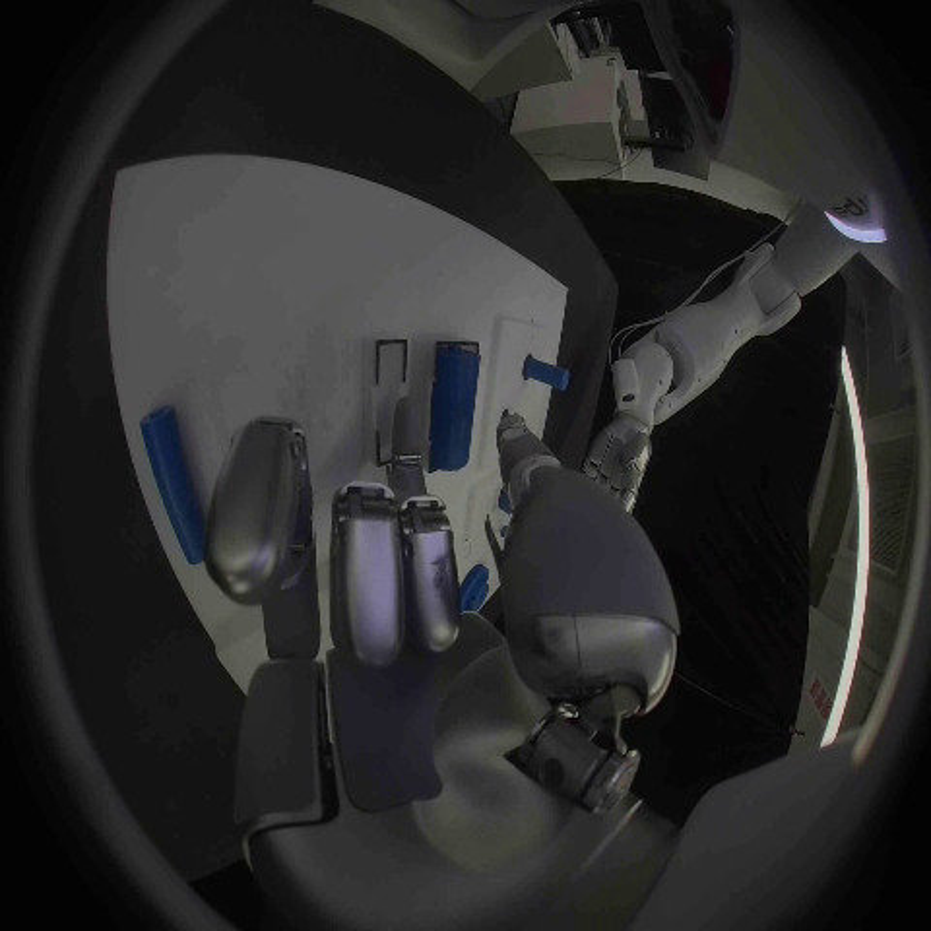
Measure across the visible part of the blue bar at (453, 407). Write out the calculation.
Physical size ≈ 2.6 cm
Endpoints: (432, 405), (474, 409)
Apparent size = √((474 - 432)² + (409 - 405)²) = 42 px
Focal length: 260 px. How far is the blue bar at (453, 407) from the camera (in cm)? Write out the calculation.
Distance = focal length × physical size / apparent size = 260 × 2.6 / 42 = 16.1 cm
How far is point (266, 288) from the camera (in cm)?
8.0
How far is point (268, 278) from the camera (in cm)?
7.9
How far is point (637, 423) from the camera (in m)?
0.336
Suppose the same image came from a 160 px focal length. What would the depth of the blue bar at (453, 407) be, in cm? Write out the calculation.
Distance = focal length × physical size / apparent size = 160 × 2.6 / 42 = 9.9 cm
